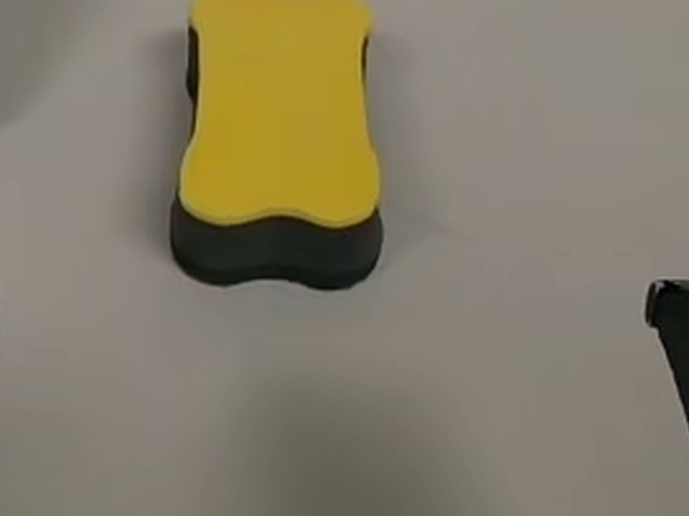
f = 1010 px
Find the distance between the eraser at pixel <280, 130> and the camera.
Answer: 0.182 m
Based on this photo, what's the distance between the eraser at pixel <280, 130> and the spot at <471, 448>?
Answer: 0.065 m
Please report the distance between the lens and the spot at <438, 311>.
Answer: 0.183 m
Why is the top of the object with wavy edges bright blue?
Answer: It's yellow, not blue.
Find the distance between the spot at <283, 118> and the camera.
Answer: 0.184 m
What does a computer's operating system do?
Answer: It manages the computer's hardware and lets other programs run.
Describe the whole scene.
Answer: A yellow and black object with wavy edges, which looks like a whiteboard eraser, is on a plain, pale grey surface. Part of something black shows at the right edge. Soft shadows fall across the otherwise empty surface.
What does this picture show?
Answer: It shows a yellow and black object resembling a whiteboard eraser on a plain greyish surface, with part of a black object at the right edge.
